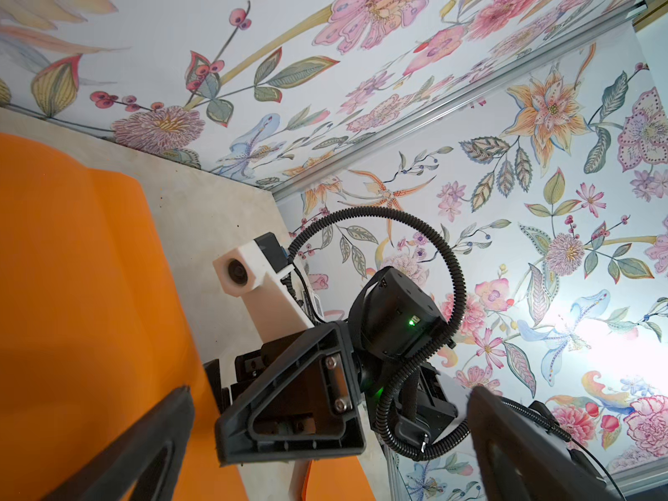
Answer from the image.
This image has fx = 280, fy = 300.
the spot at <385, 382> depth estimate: 23.4 cm
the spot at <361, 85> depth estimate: 39.8 cm
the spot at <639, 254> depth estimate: 71.5 cm
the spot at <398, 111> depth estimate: 61.6 cm
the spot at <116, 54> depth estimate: 17.7 cm
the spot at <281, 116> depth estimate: 36.9 cm
